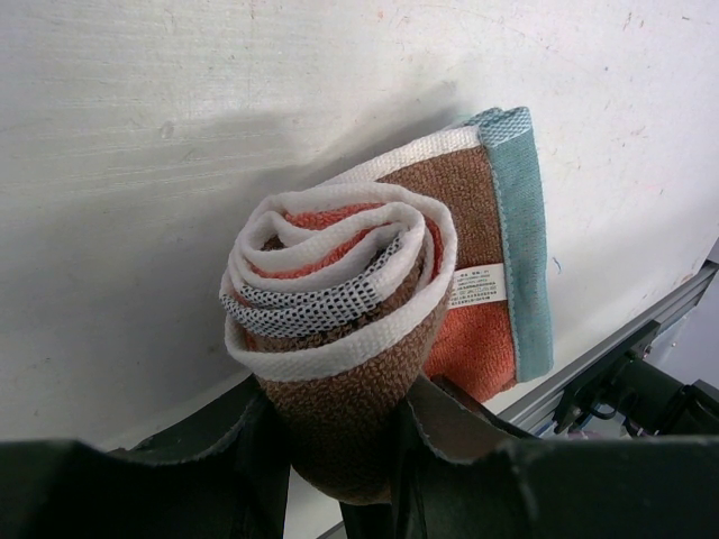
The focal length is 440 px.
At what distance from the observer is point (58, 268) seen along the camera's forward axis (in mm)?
98

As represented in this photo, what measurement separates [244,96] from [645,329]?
544 mm

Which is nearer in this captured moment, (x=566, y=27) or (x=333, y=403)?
(x=333, y=403)

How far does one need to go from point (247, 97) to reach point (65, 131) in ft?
0.13

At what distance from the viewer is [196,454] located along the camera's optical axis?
0.06 m

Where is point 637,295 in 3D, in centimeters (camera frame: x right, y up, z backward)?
(27.3, -2.3, -43.8)

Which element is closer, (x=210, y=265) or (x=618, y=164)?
(x=210, y=265)

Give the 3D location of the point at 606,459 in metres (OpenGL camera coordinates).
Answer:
(0.018, -0.014, -0.033)

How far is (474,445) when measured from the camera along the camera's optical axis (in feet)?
0.22

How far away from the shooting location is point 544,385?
0.39 metres

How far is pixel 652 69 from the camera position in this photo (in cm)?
22.9

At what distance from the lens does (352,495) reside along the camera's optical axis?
0.374 feet

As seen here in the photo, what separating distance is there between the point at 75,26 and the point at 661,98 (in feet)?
0.95

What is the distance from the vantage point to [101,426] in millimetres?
124

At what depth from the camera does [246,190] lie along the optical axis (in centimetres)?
11.8

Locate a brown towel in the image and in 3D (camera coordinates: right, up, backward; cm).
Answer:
(337, 337), at (-0.6, -1.4, -9.3)

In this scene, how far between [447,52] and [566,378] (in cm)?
35.7

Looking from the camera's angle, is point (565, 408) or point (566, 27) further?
point (565, 408)
